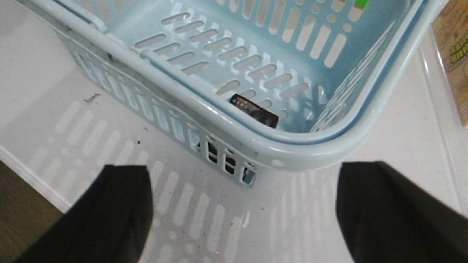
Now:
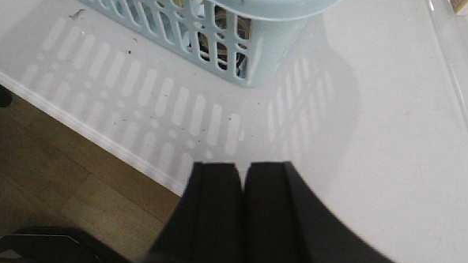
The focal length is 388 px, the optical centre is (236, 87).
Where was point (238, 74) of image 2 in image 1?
[243, 179]
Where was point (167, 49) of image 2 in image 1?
[175, 141]
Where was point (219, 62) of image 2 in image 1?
[226, 165]
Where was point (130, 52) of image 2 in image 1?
[139, 142]
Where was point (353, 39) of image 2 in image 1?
[361, 144]
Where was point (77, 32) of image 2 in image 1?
[89, 117]
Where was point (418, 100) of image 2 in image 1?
hidden
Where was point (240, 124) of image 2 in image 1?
[242, 229]
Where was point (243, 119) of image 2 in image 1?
[246, 224]
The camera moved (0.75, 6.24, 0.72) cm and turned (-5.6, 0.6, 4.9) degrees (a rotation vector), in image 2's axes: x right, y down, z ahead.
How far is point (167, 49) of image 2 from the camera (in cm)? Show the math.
Match in image 1: (175, 141)
Lens distortion: small
Corrected for the turn = (175, 141) rotated by (5.6, -0.6, -4.9) degrees = (175, 108)
Shift in y = 108 - 49 = 59 px
Pixels from centre = 108 - 87 = 21 px
Depth = (focal length * move down - pixels from centre * move ahead) / shift = (388 * 6.24 - 21 * 0.72) / 59 = (2421.12 - 15.12) / 59 = 2406 / 59 = 40.8 cm
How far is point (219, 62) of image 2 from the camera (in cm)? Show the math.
Match in image 1: (226, 165)
Lens distortion: small
Corrected for the turn = (226, 165) rotated by (5.6, -0.6, -4.9) degrees = (227, 127)
Shift in y = 127 - 62 = 65 px
Pixels from centre = 127 - 87 = 40 px
Depth = (focal length * move down - pixels from centre * move ahead) / shift = (388 * 6.24 - 40 * 0.72) / 65 = (2421.12 - 28.8) / 65 = 2392.32 / 65 = 36.8 cm
